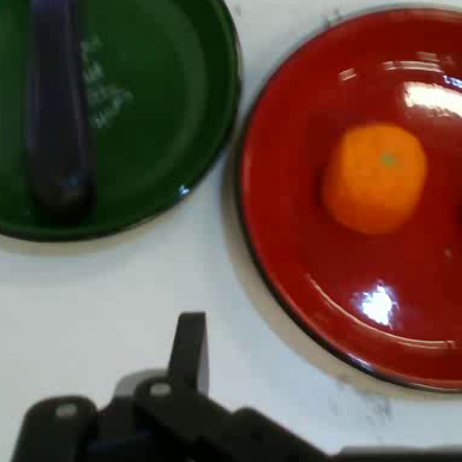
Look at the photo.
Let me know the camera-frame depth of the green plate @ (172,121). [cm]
47.1 cm
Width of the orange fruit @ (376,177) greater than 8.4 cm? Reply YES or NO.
NO
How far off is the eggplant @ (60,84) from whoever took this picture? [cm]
43.6 cm
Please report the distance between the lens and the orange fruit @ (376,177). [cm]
42.0 cm
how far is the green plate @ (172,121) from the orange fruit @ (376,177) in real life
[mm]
138 mm
